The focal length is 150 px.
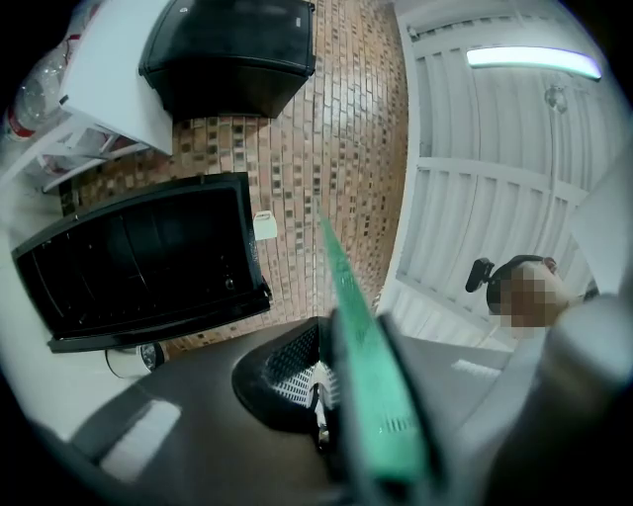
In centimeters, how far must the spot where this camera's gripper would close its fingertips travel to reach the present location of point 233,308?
38.3

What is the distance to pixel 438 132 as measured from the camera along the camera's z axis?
3.564 ft

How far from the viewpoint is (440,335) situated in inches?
59.24

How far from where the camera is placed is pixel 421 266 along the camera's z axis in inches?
66.28

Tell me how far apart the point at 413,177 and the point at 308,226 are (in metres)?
1.28

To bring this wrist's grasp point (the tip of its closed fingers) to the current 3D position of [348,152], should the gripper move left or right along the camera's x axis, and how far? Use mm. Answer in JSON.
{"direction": "right", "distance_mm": 188}

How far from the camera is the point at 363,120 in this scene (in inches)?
31.54

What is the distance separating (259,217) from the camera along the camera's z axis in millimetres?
496

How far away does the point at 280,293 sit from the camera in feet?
3.20

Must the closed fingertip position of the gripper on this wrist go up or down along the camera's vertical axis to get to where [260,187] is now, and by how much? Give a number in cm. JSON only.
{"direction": "up", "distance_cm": 35.6}

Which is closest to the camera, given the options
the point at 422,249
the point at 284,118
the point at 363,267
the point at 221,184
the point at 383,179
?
the point at 221,184

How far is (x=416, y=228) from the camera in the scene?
1.65 metres

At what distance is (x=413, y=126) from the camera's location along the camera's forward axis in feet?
3.44

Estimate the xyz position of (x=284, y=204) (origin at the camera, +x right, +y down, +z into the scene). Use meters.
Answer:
(-0.180, -0.240, 0.775)

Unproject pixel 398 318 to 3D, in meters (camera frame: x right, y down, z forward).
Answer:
(1.298, 1.142, 2.118)

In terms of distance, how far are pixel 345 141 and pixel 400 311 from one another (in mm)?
2373

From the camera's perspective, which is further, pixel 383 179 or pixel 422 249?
pixel 422 249

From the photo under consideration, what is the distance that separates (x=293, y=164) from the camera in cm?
71.6

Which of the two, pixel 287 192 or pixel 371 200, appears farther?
pixel 371 200

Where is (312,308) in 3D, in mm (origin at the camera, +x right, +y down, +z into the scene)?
(-49, 510, 1203)

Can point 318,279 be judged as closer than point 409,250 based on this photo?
Yes

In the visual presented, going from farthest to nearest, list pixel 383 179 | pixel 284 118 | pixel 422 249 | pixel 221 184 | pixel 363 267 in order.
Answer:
pixel 422 249 → pixel 363 267 → pixel 383 179 → pixel 284 118 → pixel 221 184

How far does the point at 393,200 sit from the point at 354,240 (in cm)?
55.2

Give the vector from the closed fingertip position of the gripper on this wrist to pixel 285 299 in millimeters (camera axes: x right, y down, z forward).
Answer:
(-240, 315, 910)

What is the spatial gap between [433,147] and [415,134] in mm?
314

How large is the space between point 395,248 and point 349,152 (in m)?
1.14

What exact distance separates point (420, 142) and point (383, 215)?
1.11 meters
